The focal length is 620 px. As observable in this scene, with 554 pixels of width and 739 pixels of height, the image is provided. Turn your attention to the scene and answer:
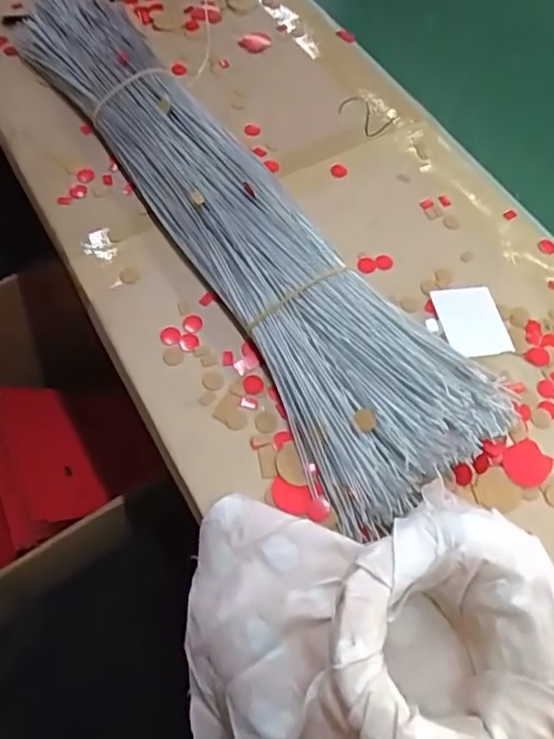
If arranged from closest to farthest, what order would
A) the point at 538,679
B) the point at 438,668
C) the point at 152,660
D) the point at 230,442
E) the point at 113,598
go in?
1. the point at 538,679
2. the point at 438,668
3. the point at 230,442
4. the point at 152,660
5. the point at 113,598

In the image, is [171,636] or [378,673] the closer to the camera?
[378,673]

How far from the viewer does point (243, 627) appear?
32.9 centimetres

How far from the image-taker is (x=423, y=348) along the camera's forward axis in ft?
1.256

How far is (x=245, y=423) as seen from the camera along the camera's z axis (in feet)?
1.315

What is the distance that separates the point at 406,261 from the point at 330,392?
0.142 m

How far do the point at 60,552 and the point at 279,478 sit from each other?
0.346m

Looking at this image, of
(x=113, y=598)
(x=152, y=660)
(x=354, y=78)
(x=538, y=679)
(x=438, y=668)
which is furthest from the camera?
(x=354, y=78)

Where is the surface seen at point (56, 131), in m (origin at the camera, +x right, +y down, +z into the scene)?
(-0.187, -0.203, 0.529)

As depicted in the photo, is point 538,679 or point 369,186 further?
point 369,186

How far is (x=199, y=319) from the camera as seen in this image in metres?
0.441

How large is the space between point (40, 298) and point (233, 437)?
20.41 inches

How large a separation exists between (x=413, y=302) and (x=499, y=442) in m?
0.118

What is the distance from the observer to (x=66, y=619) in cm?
52.9

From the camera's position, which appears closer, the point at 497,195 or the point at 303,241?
the point at 303,241

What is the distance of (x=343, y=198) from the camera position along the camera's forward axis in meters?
0.498

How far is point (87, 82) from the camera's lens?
0.527 metres

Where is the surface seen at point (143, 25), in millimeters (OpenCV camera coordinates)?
(-134, -346, 616)

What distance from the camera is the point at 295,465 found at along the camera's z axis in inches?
15.29

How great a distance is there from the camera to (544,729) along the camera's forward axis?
0.271m

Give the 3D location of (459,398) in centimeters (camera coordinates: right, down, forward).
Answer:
(11.0, 1.7, 37.1)

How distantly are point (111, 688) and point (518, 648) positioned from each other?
0.317m

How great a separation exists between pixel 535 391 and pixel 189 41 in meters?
0.472
